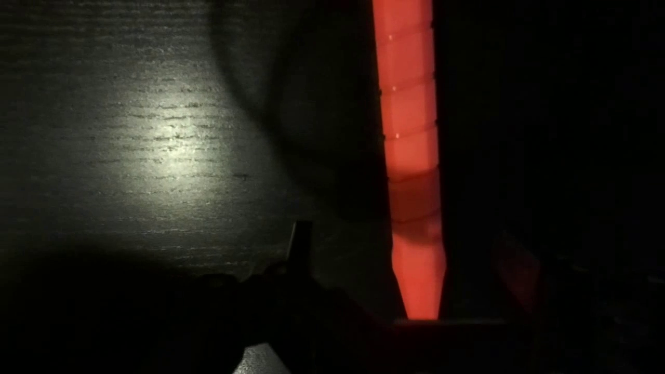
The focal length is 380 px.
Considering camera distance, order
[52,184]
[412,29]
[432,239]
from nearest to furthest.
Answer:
1. [412,29]
2. [432,239]
3. [52,184]

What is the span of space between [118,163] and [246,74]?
0.272 feet

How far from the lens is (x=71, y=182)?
0.201 meters

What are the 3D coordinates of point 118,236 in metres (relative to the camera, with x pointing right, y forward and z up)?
(-0.119, 0.210, -0.026)

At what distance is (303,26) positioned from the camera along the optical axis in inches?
6.91

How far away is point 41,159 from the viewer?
0.650ft

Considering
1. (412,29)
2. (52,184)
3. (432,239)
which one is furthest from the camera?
(52,184)

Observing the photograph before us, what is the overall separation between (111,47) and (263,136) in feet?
0.269

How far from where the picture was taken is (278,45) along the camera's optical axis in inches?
7.03

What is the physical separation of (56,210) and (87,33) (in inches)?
3.76

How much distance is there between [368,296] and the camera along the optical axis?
0.216 meters

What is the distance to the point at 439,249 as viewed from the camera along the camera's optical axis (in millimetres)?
181

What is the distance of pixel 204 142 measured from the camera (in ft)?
0.633

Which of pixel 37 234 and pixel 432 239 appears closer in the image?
pixel 432 239

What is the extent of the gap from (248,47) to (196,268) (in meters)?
0.123

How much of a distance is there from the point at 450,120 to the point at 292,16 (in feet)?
0.293

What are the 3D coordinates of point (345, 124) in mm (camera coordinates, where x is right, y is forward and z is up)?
(5, 188, 32)

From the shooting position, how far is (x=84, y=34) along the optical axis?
18.0 centimetres

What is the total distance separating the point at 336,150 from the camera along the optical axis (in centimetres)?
19.2

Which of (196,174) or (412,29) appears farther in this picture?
(196,174)

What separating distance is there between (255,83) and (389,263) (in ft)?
0.385

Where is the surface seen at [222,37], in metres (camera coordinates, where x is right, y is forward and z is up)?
(-0.053, 0.178, 0.071)

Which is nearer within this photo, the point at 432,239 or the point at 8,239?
the point at 432,239
